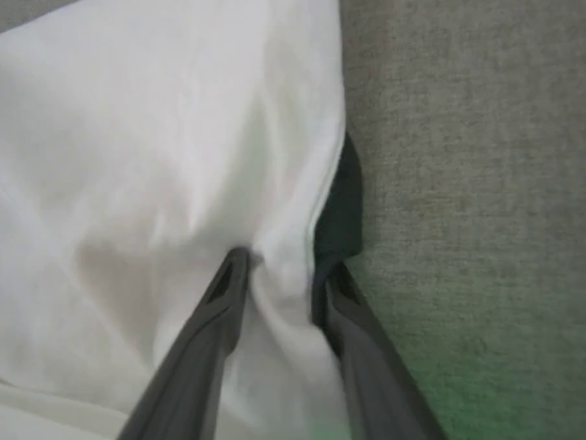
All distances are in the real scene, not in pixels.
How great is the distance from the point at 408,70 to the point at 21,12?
0.210 metres

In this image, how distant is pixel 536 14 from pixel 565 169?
51mm

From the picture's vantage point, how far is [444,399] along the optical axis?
0.296 ft

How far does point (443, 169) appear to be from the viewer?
0.101m

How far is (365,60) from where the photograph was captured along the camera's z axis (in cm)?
11.4

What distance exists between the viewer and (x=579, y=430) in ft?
0.263

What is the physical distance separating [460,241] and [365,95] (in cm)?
5.8

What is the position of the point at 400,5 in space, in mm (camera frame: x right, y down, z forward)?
(38, -75, 112)

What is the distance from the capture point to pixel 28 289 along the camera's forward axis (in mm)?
150

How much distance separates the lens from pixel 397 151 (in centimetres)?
10.7

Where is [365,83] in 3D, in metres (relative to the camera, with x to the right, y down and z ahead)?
(0.025, -0.048, 0.113)

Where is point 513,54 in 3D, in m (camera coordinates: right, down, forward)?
(0.068, -0.051, 0.098)

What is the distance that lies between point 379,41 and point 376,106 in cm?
2.4

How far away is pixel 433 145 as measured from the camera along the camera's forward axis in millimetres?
103

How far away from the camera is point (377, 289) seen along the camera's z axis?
0.332ft

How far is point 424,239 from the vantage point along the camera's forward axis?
0.328 feet

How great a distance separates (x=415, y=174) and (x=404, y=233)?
0.019m

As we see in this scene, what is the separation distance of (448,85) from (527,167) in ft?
0.114
